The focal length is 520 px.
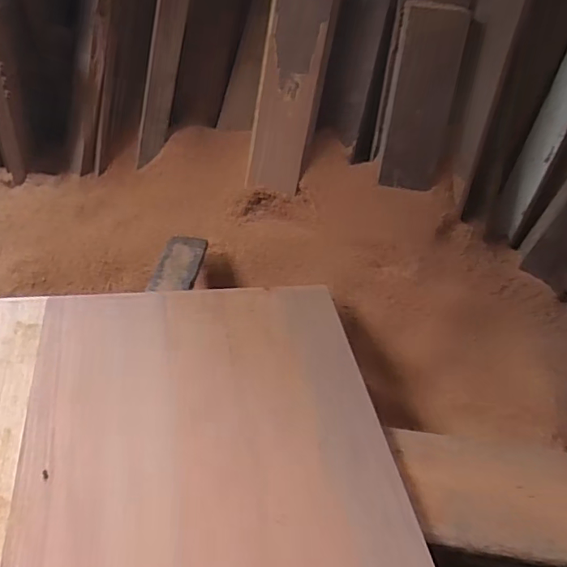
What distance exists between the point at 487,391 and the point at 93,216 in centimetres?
95.8

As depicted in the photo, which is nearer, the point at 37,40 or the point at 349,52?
the point at 349,52

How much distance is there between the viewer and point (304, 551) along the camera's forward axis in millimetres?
633

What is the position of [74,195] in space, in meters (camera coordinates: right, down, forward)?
(-0.527, -0.221, 1.304)

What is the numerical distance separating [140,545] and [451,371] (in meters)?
0.631

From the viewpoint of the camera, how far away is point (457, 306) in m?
1.040

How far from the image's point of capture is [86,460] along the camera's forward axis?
709 mm

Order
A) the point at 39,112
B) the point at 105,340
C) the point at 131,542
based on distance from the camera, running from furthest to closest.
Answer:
the point at 39,112
the point at 105,340
the point at 131,542

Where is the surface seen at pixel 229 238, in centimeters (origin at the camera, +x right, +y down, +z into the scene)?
(-12.1, -9.9, 115.5)

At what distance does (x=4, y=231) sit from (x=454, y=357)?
1.071 m

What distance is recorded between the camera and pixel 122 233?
48.34 inches

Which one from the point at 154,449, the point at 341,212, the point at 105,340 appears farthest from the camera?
the point at 341,212

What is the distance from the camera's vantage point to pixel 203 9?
1.196 meters

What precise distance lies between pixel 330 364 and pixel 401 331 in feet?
0.796

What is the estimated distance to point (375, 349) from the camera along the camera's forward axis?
105.1cm

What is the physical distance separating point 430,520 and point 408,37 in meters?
0.862

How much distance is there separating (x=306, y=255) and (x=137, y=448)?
56.0 cm

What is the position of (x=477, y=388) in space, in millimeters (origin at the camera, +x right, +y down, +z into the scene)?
(357, 193, 967)

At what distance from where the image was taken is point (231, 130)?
4.058 ft

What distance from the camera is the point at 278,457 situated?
717mm

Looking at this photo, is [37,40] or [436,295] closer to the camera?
[436,295]

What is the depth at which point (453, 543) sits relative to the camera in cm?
70.2

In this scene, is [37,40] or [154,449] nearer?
[154,449]
